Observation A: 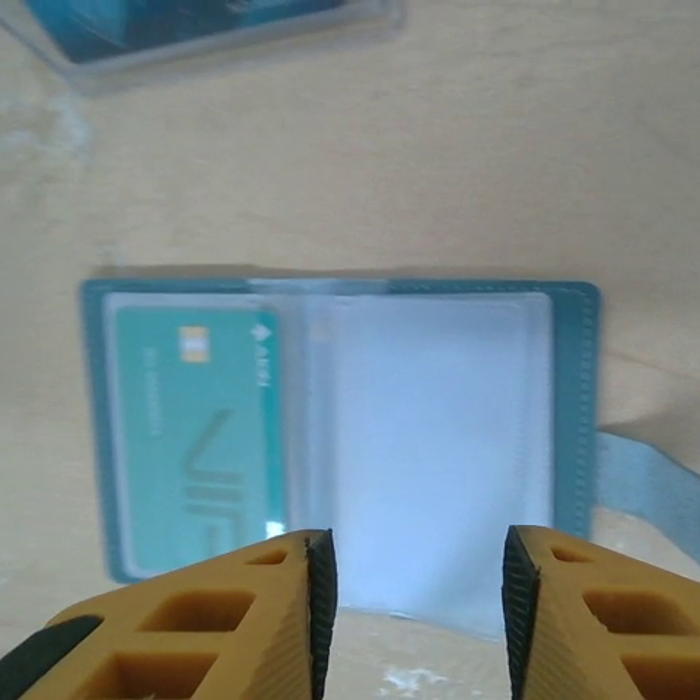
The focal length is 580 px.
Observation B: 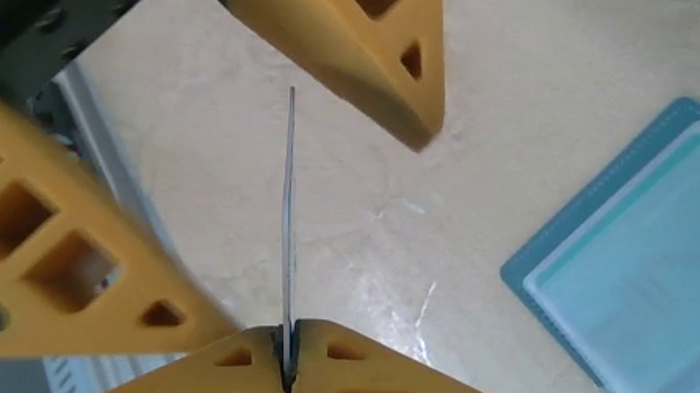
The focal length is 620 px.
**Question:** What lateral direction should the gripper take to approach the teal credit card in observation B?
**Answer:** right

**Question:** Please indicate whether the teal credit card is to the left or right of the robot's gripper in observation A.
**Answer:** left

